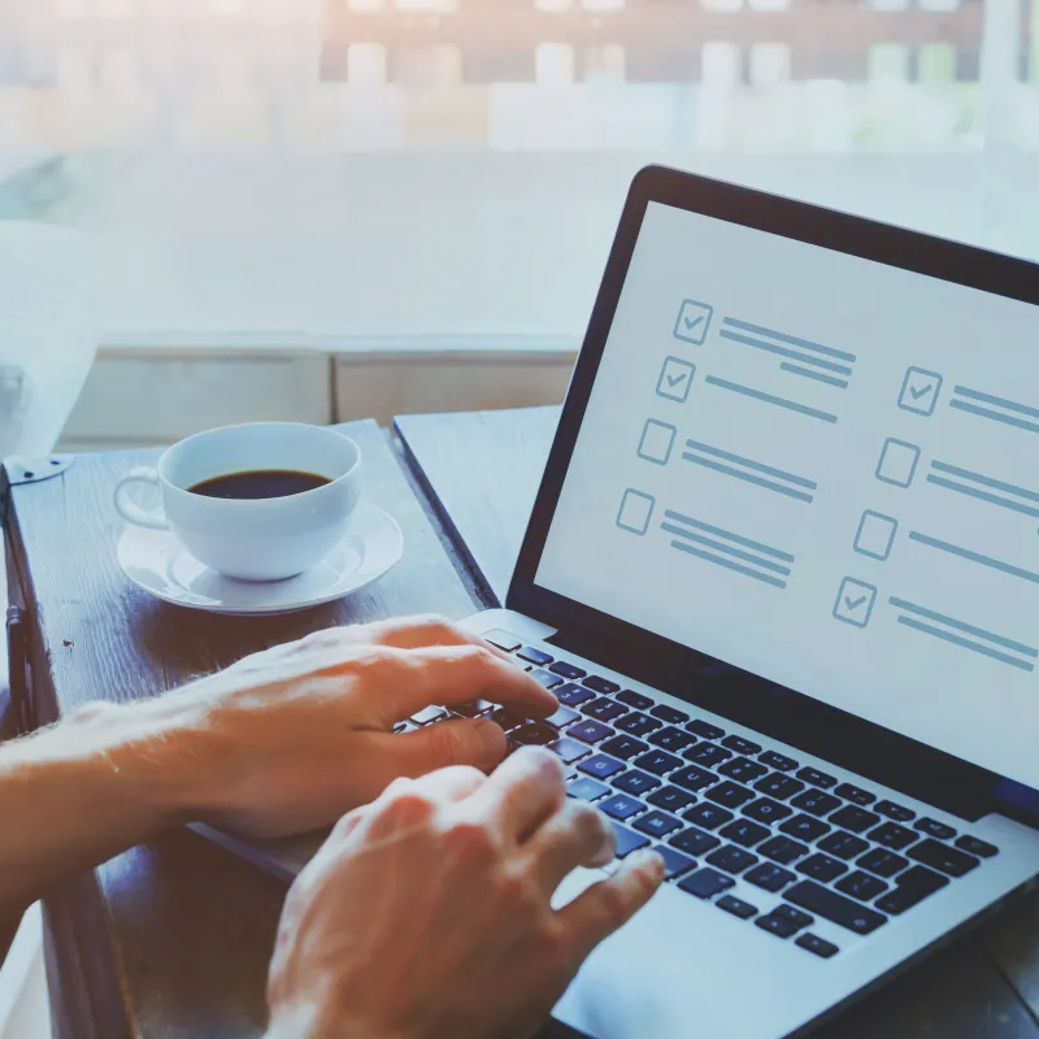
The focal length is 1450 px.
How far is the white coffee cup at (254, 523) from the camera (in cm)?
88.1
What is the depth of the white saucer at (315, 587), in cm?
90.7
